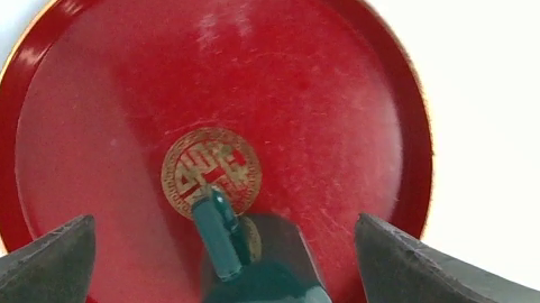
The round red tray at (x=193, y=64) is the target; the vertical direction the gold emblem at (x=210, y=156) needs to travel in the image is up.
As viewed by the camera, the round red tray at (x=193, y=64) sits, relative to the gripper fingers, on the left.
Looking at the gold emblem, you'd find the gripper off to the right in this shot.
